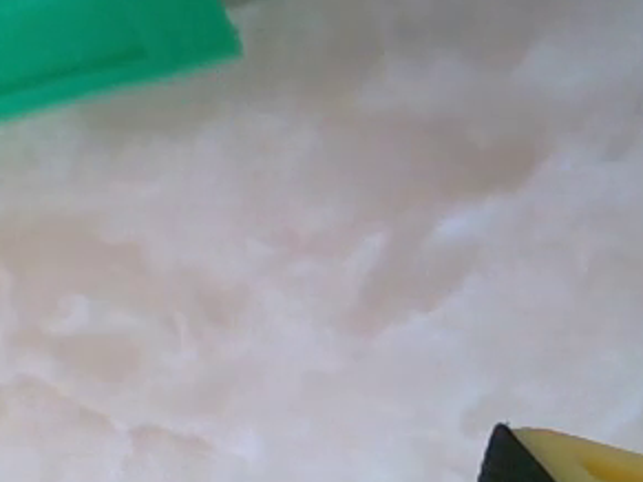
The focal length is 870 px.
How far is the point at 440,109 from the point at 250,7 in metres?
0.046

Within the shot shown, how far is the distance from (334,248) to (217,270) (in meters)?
0.026

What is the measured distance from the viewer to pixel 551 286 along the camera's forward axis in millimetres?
179

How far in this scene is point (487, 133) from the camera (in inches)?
7.01

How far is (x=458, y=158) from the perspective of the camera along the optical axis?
179 millimetres

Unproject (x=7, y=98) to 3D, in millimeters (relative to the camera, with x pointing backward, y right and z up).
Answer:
(-158, -60, 27)

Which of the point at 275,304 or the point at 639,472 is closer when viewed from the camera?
the point at 639,472

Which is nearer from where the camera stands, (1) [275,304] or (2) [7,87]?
(2) [7,87]

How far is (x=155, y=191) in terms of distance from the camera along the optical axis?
19.2 centimetres

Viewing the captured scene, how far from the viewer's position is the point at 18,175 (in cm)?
19.7

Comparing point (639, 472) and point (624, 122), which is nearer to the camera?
point (639, 472)

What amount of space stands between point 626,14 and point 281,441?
11.0cm

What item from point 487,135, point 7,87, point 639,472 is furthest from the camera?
point 487,135

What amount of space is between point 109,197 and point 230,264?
0.105 ft

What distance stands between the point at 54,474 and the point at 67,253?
0.170ft

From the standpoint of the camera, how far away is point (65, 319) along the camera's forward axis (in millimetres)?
198

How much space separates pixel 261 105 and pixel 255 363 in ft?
0.182

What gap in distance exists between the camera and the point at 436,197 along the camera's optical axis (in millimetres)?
181

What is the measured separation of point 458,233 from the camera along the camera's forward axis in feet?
0.593

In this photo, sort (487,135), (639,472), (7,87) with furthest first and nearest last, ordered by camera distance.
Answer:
(487,135)
(7,87)
(639,472)

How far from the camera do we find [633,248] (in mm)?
175

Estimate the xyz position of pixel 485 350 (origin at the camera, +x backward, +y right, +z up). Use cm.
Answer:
(-18.2, 3.1, -2.1)

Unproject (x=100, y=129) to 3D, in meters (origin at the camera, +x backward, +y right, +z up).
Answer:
(-0.193, -0.050, 0.025)
